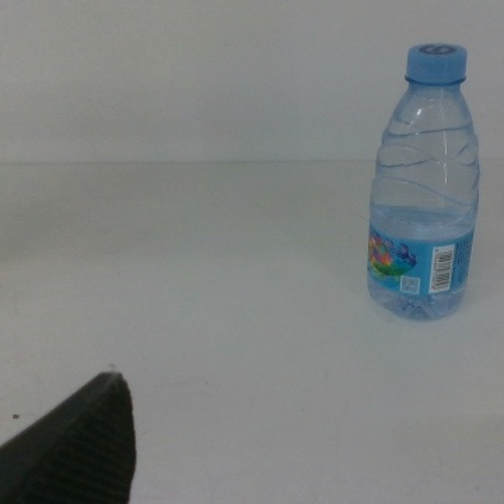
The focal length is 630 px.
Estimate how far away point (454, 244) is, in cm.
36.9
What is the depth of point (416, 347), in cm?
38.3
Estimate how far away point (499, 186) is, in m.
0.585
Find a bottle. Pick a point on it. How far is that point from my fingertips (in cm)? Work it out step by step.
Where the fingertips would meet: at (322, 426), depth ≈ 11.9 cm
Bottle: at (424, 191), depth ≈ 35.7 cm
Ahead = object depth − fingertip depth = 35.7 − 11.9 = 23.8 cm
Right of the fingertips ≈ 7.3 cm
Down from the fingertips ≈ -6.9 cm
Distance = √(ahead² + right² + down²) = √(23.8² + 7.3² + (-6.9)²) = 25.8 cm
